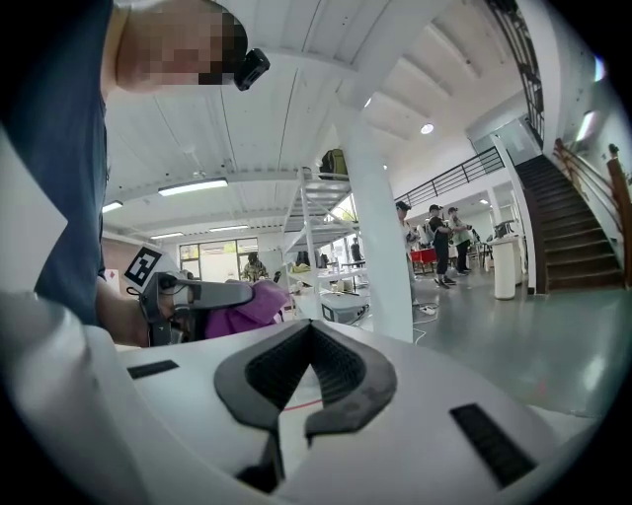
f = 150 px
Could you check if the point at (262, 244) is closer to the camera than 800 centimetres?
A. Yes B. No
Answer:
A. Yes
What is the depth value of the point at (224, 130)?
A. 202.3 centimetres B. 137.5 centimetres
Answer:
B. 137.5 centimetres
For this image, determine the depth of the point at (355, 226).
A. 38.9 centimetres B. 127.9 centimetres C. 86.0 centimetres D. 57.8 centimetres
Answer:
B. 127.9 centimetres
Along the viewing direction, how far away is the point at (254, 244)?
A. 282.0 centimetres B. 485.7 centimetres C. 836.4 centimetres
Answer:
B. 485.7 centimetres
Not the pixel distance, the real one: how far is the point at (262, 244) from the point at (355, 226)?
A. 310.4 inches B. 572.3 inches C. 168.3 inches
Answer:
C. 168.3 inches
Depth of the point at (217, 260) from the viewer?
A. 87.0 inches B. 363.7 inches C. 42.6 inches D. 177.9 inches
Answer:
D. 177.9 inches
